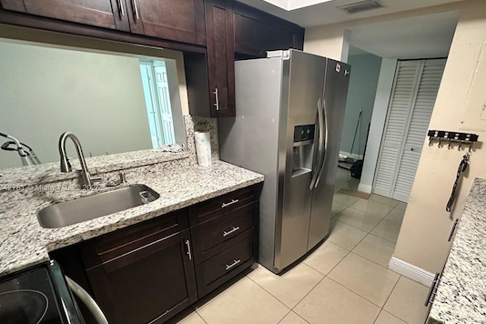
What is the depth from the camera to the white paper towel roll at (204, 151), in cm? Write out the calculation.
Opposite edges: (201, 131), (205, 167)
Actual size parallel to the image plane ≈ 31.6 cm
Size in pixels = √((205 − 201)² + (167 − 131)²) = 36 px
Focal length ≈ 230 px
Distance = focal length × actual size ÷ size in pixels = 230 × 31.6 ÷ 36 = 201.9 cm
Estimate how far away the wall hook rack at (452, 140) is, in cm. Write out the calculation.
Opposite edges: (427, 136), (478, 141)
Actual size parallel to the image plane ≈ 38.2 cm
Size in pixels = √((478 − 427)² + (141 − 136)²) = 51 px
Distance = focal length × actual size ÷ size in pixels = 230 × 38.2 ÷ 51 = 172.3 cm
